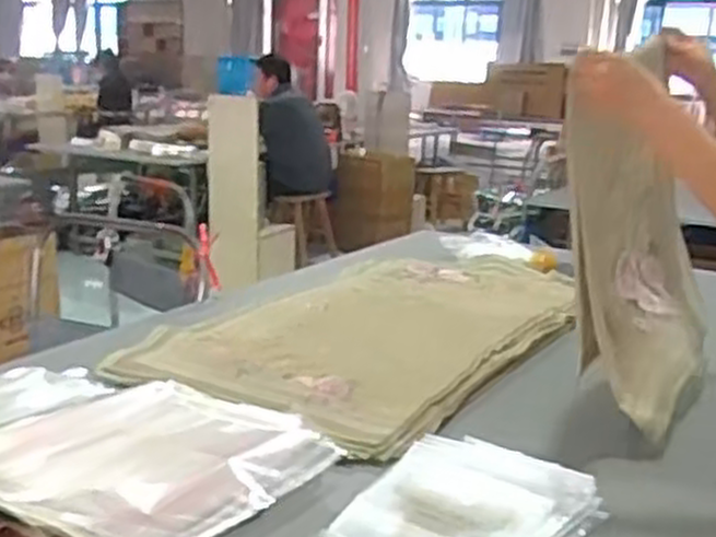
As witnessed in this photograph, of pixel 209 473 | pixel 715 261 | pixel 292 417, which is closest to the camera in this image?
pixel 209 473

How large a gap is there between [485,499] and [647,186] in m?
0.75

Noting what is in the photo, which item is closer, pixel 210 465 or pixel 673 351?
pixel 210 465

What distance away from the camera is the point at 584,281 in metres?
1.20

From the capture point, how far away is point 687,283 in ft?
5.29

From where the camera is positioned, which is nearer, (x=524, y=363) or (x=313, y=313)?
(x=524, y=363)

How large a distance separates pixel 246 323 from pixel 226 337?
11.1cm

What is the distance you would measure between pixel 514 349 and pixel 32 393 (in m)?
0.83

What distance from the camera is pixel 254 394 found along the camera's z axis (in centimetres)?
133.3

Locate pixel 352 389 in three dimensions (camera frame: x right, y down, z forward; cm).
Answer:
(-0.9, 19.2, 137.2)

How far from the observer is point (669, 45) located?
150.3cm

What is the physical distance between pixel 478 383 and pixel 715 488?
1.364 feet

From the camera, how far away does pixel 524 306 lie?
72.00 inches

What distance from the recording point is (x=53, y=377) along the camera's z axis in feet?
4.64

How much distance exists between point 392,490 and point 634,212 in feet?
2.38

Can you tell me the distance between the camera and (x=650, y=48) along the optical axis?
150.7 cm

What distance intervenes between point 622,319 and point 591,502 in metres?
0.44

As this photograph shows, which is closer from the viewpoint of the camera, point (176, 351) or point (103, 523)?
point (103, 523)

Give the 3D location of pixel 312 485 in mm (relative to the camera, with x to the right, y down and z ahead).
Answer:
(-59, 279, 1119)

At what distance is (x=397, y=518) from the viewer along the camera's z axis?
1030 millimetres

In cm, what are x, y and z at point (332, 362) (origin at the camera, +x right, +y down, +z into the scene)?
(-4.3, 16.0, 147.2)

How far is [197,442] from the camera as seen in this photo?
1143 mm

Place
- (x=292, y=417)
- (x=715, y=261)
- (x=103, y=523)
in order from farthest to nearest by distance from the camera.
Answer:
(x=715, y=261) → (x=292, y=417) → (x=103, y=523)
